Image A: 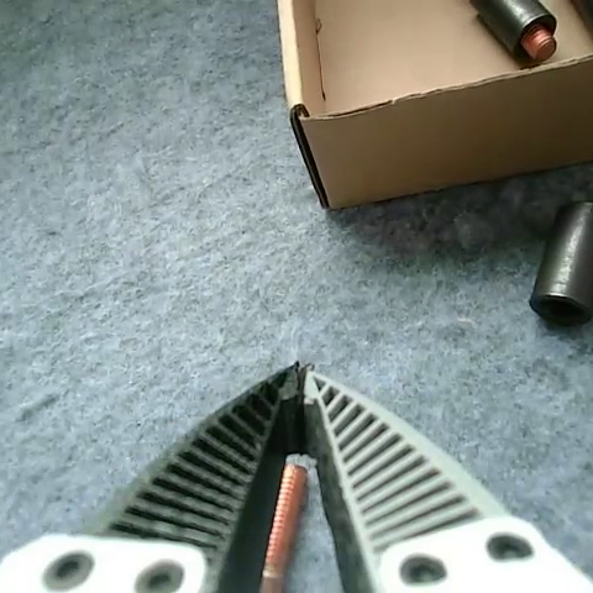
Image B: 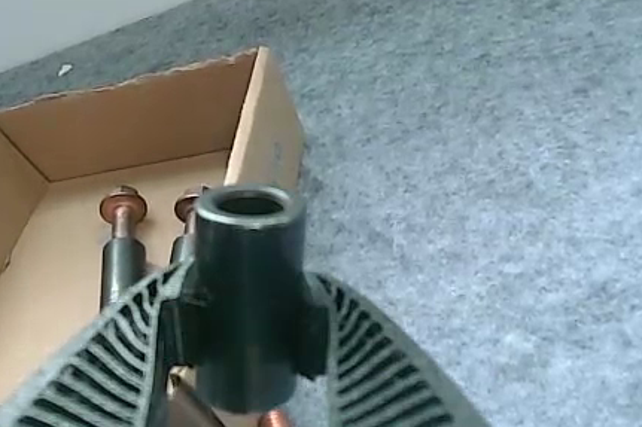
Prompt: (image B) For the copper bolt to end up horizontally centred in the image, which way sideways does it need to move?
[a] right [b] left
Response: a

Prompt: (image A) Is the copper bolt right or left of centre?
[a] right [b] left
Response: a

